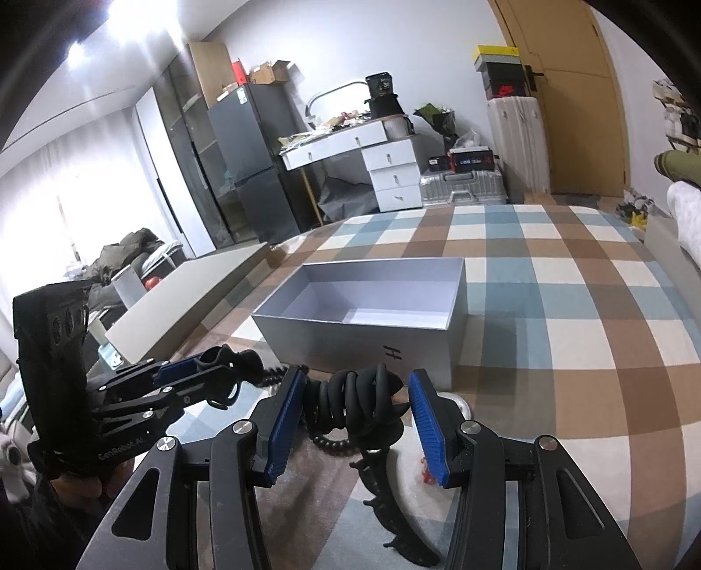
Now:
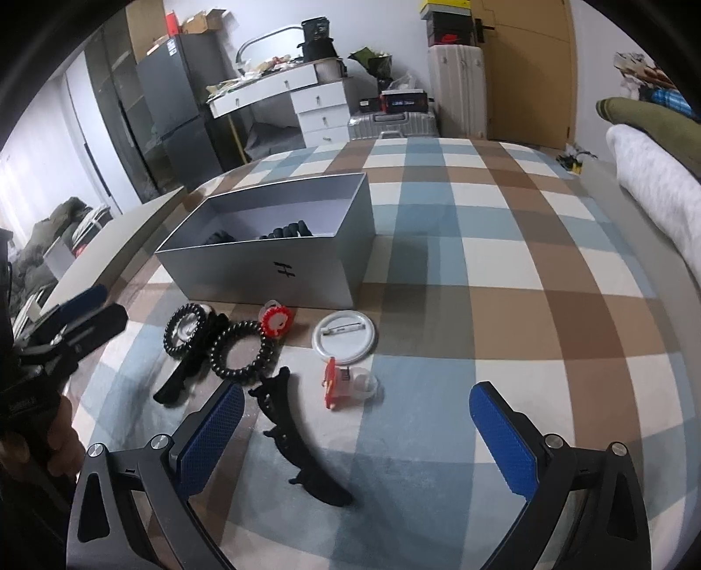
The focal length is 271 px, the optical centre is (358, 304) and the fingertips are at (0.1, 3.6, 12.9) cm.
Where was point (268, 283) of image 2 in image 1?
[372, 362]
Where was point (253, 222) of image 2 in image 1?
[350, 295]
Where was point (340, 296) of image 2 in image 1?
[441, 379]
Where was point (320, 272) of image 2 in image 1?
[426, 358]
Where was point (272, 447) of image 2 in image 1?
[368, 515]
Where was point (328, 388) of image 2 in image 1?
[426, 465]
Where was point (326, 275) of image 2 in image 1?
[431, 361]
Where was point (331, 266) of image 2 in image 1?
[440, 354]
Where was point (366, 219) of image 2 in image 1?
[463, 303]
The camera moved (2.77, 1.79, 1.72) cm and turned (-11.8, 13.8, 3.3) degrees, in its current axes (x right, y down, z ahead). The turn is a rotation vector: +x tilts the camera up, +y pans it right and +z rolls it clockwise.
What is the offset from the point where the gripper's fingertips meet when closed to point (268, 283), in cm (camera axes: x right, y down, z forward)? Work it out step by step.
Match in image 1: (372, 362)
Lens distortion: too large to triangulate
Estimated depth ≈ 18.9 cm
Right of the camera ≈ -6.5 cm
Down from the camera ≈ -1.5 cm
From the fingertips = (right, down, depth) − fingertips = (-6.5, -1.5, 18.9) − (0.1, 3.6, 12.9) = (-6.6, -5.1, 6.0) cm
Between the fingers? no
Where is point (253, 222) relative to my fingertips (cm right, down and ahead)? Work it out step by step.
Match in image 1: (350, 295)
Lens distortion: too large to triangulate
Estimated depth ≈ 26.7 cm
Right of the camera ≈ -11.3 cm
Down from the camera ≈ -8.8 cm
From the fingertips = (right, down, depth) − fingertips = (-11.3, -8.8, 26.7) − (0.1, 3.6, 12.9) = (-11.4, -12.4, 13.8) cm
Between the fingers? no
